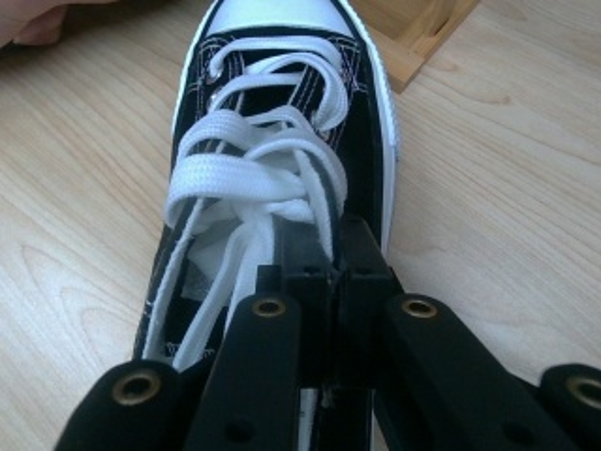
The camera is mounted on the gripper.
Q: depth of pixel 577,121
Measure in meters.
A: I'd say 0.225m.
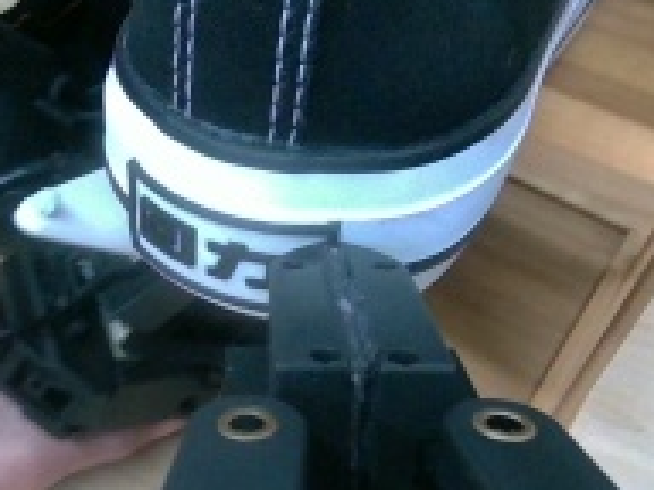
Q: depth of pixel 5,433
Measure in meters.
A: I'd say 0.246m.
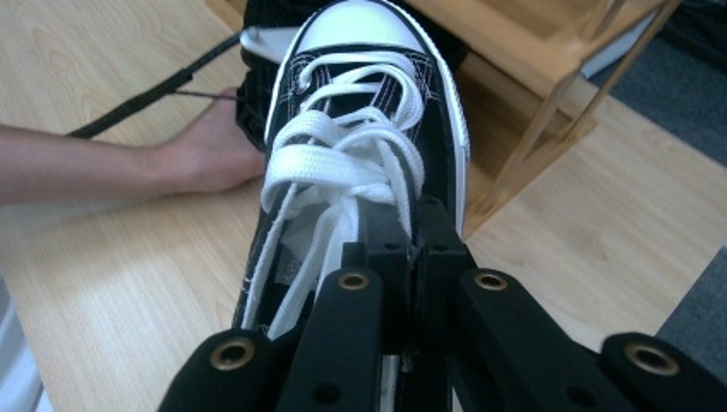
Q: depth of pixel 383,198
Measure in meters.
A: I'd say 0.104m.
